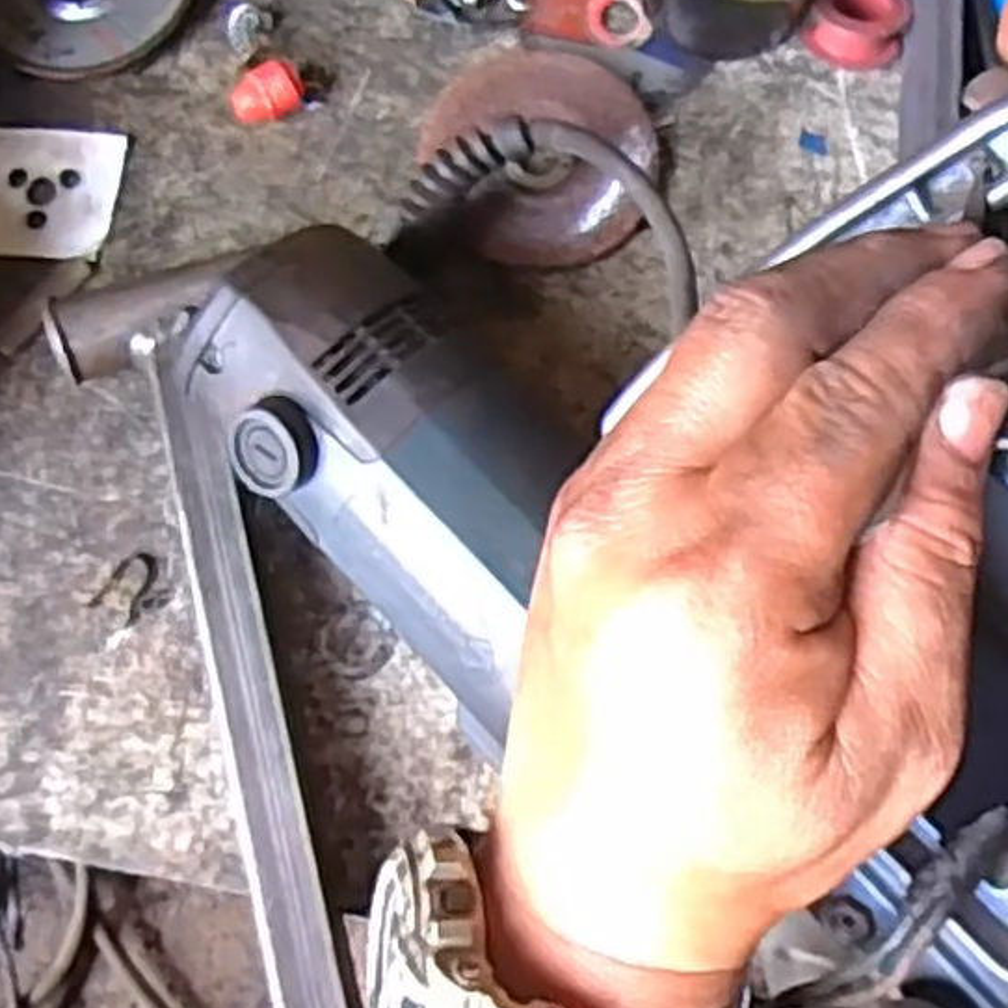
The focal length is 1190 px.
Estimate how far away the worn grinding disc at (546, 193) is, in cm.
47.0
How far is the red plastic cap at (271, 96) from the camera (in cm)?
47.8
